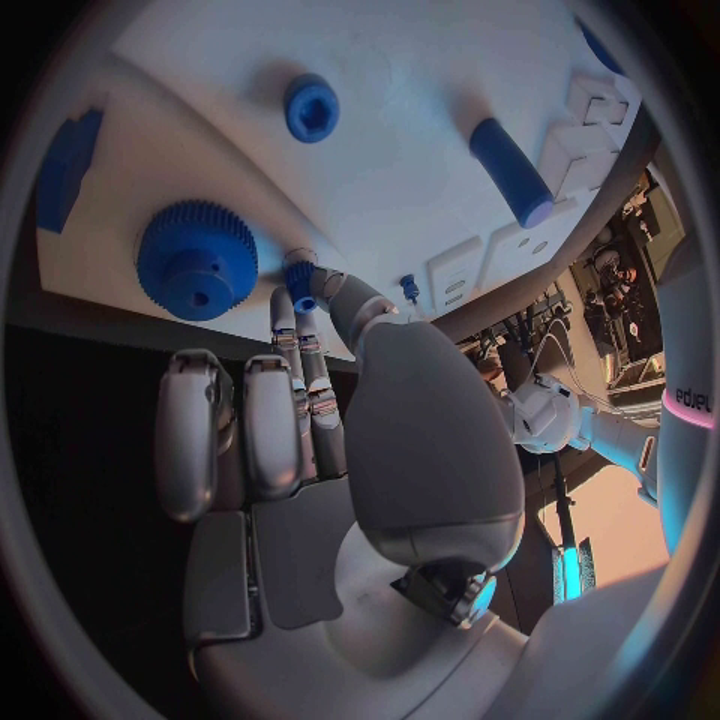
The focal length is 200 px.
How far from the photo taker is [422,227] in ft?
0.385

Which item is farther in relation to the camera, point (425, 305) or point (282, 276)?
point (425, 305)

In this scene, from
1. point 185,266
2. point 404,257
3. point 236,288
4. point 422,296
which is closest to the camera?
point 185,266

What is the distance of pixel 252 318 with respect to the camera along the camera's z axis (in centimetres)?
15.0

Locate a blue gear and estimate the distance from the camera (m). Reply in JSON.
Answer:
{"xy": [198, 260], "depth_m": 0.066}

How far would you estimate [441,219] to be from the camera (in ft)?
0.385

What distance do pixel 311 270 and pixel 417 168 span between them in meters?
0.073

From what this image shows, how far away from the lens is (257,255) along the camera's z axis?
9.1cm

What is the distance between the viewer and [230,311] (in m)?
0.130

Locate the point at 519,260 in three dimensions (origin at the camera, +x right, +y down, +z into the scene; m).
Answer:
(0.204, -0.098, 0.189)

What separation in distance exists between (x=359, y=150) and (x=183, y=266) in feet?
0.257

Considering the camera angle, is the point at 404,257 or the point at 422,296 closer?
the point at 404,257

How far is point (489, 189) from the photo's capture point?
9.9 cm

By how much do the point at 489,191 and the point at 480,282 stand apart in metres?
0.136

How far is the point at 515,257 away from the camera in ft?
0.585

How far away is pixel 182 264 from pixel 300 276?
0.066m

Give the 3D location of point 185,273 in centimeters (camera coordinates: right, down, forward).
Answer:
(-6.9, -2.8, 6.3)

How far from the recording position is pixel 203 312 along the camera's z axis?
87mm
